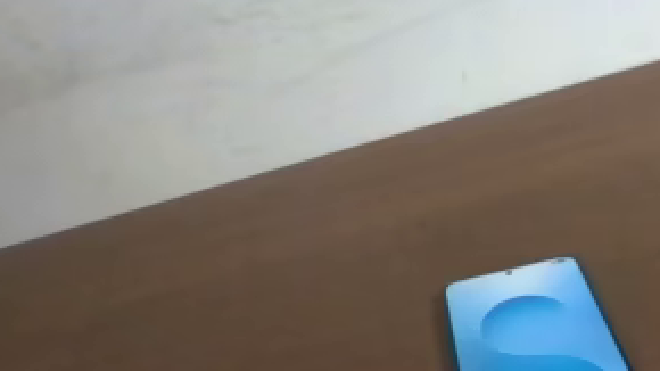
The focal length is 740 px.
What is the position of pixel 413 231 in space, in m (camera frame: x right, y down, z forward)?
(0.054, 0.030, 0.482)

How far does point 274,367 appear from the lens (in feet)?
1.296

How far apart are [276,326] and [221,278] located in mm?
80

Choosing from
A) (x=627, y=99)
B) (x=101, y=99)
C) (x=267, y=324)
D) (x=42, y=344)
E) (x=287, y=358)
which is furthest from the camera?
(x=101, y=99)

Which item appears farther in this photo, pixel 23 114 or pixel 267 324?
pixel 23 114

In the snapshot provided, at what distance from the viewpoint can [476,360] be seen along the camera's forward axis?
1.134 feet

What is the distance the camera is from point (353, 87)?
0.613 m

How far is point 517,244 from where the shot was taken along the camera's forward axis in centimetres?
43.5

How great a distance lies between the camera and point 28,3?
570 millimetres

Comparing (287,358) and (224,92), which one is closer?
(287,358)

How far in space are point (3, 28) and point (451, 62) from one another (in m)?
0.349

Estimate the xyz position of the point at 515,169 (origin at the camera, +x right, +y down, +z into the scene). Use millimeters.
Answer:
(130, -11, 516)

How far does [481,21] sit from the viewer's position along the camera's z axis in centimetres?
59.6

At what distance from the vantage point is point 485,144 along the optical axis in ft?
1.858

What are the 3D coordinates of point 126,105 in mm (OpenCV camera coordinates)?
(-163, -63, 606)

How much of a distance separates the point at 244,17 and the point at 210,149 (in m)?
0.114

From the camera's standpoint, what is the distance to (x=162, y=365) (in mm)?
426

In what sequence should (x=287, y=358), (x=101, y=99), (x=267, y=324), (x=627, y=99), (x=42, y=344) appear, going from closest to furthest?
1. (x=287, y=358)
2. (x=267, y=324)
3. (x=42, y=344)
4. (x=627, y=99)
5. (x=101, y=99)

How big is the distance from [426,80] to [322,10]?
0.338ft

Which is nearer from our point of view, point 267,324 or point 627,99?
point 267,324

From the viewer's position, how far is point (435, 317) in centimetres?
39.4

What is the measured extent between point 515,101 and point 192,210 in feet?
0.927

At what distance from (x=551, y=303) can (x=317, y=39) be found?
0.311 m
